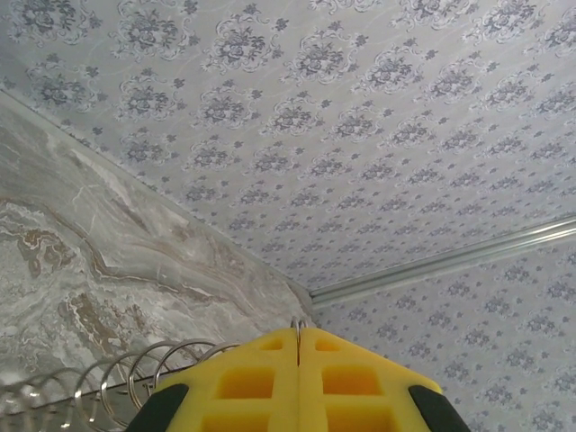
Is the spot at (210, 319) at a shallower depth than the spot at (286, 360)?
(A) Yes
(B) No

(B)

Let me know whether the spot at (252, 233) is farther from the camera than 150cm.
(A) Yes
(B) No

(B)

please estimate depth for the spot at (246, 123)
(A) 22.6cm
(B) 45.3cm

(B)

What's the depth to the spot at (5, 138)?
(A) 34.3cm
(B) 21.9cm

(A)

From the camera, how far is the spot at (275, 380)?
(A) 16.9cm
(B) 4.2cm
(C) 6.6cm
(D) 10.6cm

(C)

